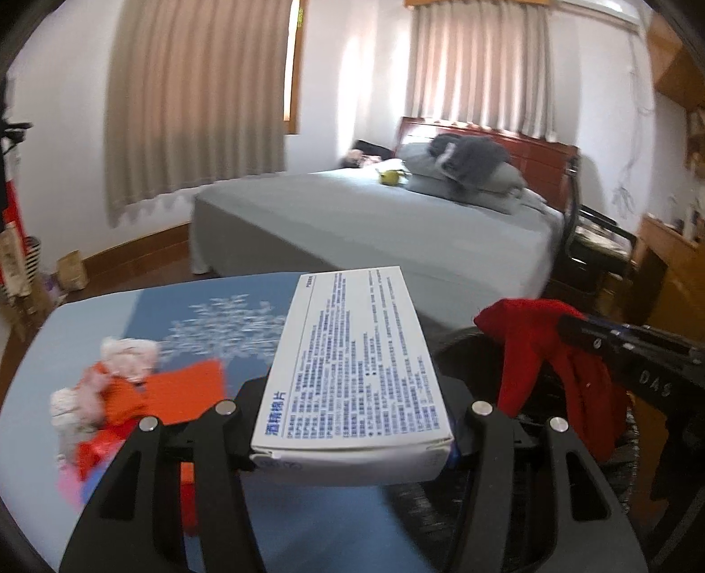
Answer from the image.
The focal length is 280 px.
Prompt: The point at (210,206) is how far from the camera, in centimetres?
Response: 124.9 cm

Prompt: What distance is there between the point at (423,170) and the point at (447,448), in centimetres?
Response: 165.9 cm

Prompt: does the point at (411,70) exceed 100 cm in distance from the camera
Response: yes

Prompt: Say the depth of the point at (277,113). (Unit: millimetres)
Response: 1951 mm

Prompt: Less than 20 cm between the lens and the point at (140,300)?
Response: no

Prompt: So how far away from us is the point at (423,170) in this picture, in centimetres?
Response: 149.8 cm

